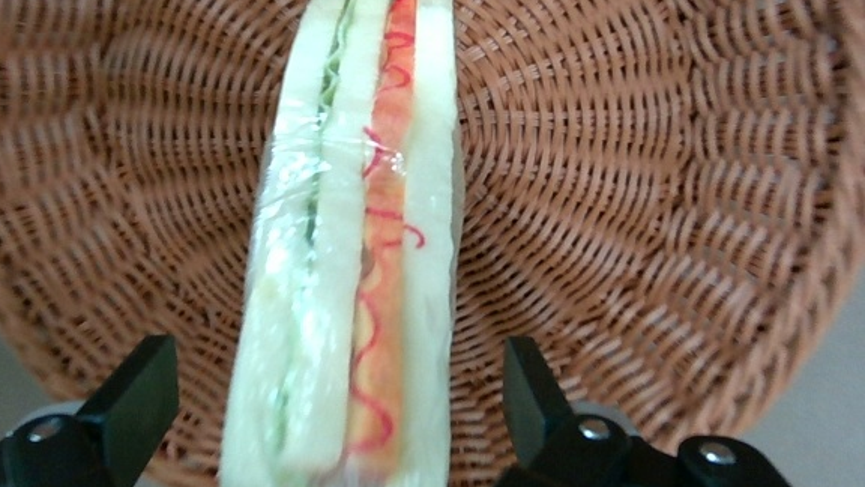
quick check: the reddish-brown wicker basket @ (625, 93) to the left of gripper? No.
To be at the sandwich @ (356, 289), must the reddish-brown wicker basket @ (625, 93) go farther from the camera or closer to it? Closer.
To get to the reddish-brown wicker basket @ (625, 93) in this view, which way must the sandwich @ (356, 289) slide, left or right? Right.
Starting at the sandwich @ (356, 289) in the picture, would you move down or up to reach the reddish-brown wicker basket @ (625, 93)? Up.
